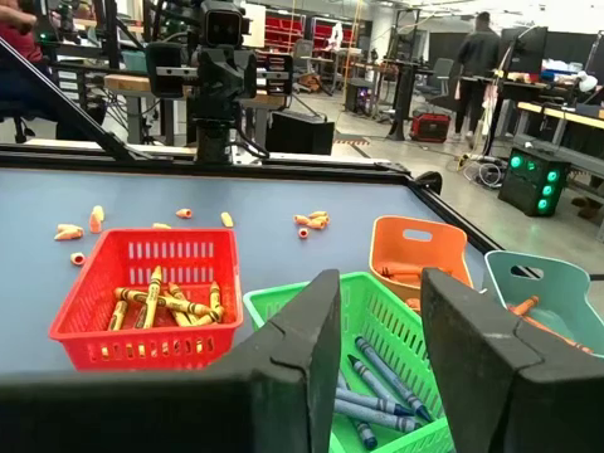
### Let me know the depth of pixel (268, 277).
43.8 centimetres

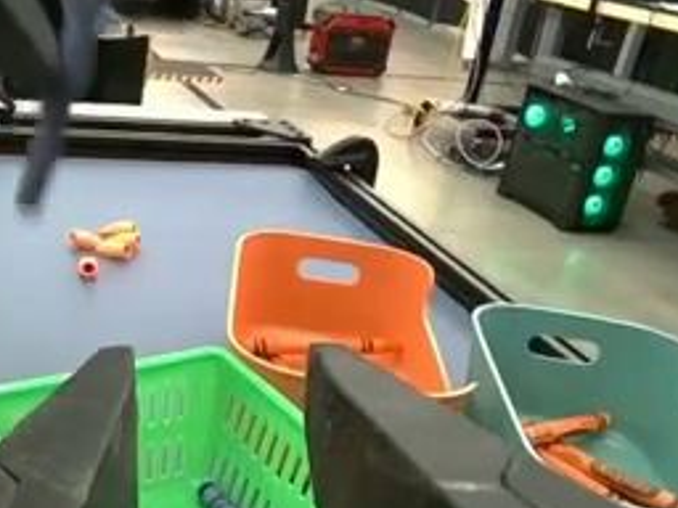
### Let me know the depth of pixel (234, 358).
34.4 centimetres

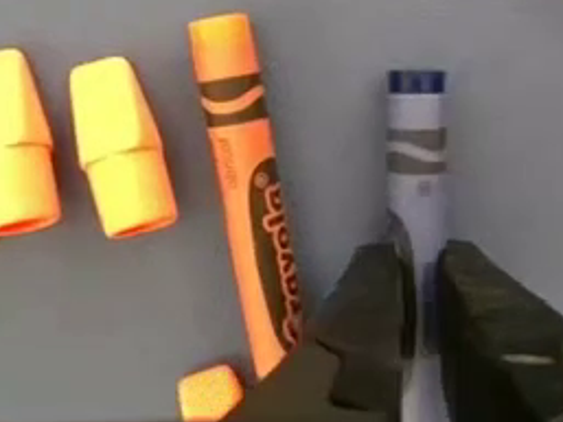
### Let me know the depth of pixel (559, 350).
6.9 centimetres

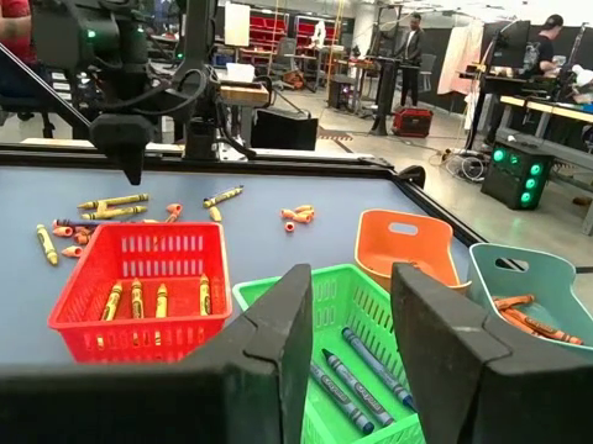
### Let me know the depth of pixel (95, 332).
25.4 centimetres

